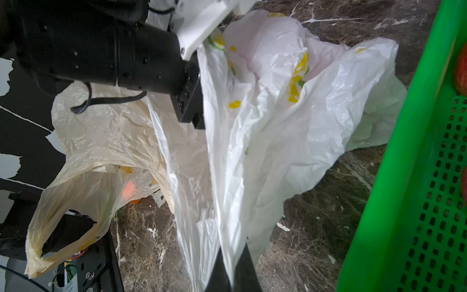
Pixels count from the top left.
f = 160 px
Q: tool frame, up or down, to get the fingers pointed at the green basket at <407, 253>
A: It's down.
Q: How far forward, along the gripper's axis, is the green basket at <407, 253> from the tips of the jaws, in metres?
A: About 0.038 metres.
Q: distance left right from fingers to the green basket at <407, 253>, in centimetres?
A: 16.5 centimetres to the right or so.
